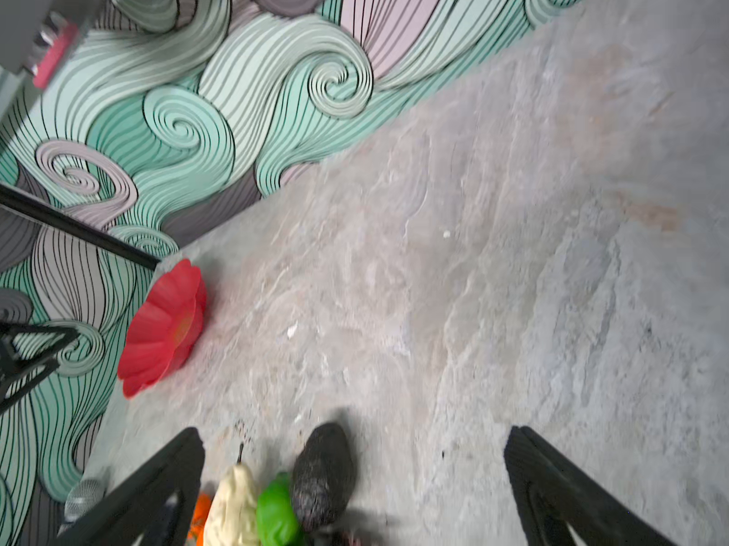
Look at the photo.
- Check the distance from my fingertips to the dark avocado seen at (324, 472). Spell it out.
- Twenty-two centimetres
